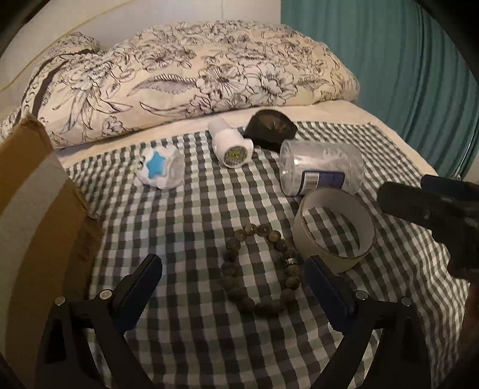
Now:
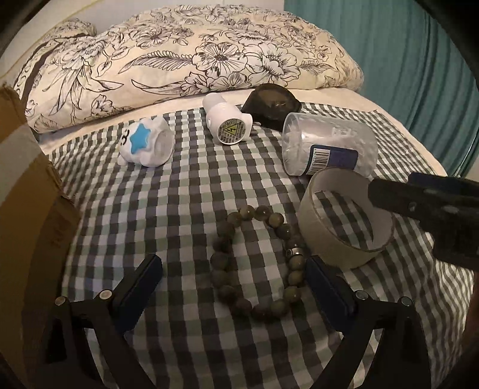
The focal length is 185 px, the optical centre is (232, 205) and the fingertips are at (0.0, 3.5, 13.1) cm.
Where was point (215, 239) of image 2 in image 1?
[224, 251]
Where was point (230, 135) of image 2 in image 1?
[234, 159]
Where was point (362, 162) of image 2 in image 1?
[351, 178]
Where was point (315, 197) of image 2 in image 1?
[307, 213]
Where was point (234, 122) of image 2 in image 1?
[238, 149]
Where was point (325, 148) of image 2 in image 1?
[315, 172]
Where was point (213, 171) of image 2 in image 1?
[220, 192]
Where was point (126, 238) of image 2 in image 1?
[148, 252]
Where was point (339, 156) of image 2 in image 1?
[328, 178]
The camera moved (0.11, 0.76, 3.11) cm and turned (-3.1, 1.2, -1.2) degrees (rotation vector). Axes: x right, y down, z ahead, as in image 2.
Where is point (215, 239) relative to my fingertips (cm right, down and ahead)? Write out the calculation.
Match in image 1: (224, 251)
Lens distortion: small
With the camera's turn undone = (224, 251) rotated by (3.1, -1.2, 1.2) degrees = (219, 240)
Disparity in x = 219 - 215 = 4 px, too small to triangulate
Depth by eye ≈ 13.0 cm
Right of the camera = (x - centre x) × depth / focal length = (215 - 232) × 13.0 / 185 = -1.2 cm
Down from the camera = (y - centre y) × depth / focal length = (239 - 205) × 13.0 / 185 = 2.4 cm
From the fingertips = (right, down, depth) - fingertips = (-1.2, 2.4, 13.0) - (0.0, 3.5, 13.1) = (-1.2, -1.1, -0.1) cm
Is that point where the fingertips would close? maybe
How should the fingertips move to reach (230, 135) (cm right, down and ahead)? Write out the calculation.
Match in image 1: (234, 159)
Lens distortion: too large to triangulate
Depth by eye ≈ 19.5 cm
Right of the camera ≈ -0.2 cm
Down from the camera ≈ -7.8 cm
From the fingertips = (right, down, depth) - fingertips = (-0.2, -7.8, 19.5) - (0.0, 3.5, 13.1) = (-0.2, -11.3, 6.4) cm
Is that point where the fingertips would close? no
